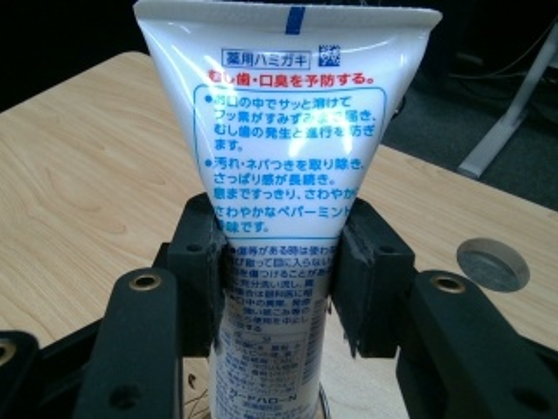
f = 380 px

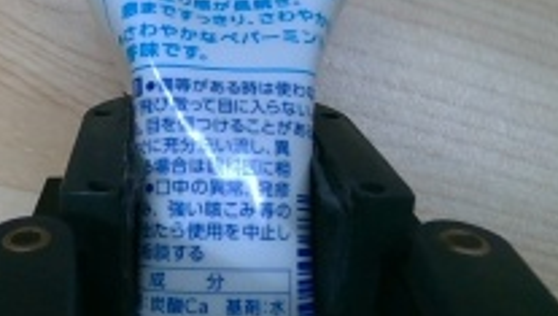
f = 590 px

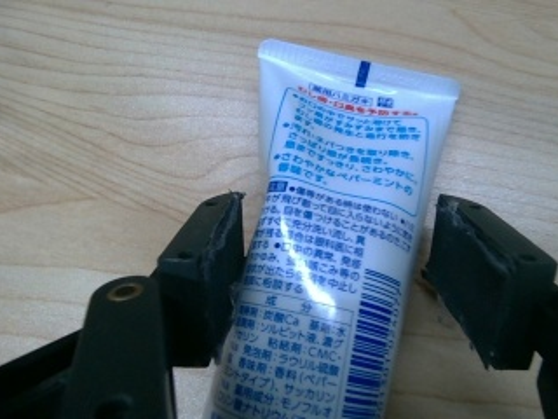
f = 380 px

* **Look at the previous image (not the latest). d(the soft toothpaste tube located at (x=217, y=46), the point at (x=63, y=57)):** 59 mm
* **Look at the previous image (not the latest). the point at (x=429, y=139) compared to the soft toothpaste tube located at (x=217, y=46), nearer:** the soft toothpaste tube located at (x=217, y=46)
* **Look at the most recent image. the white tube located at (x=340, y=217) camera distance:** 84 mm
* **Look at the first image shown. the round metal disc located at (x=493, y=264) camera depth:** 317 mm
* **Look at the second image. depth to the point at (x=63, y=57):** 127 mm
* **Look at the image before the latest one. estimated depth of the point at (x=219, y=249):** 81 mm
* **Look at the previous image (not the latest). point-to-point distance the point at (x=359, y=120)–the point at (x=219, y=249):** 61 mm
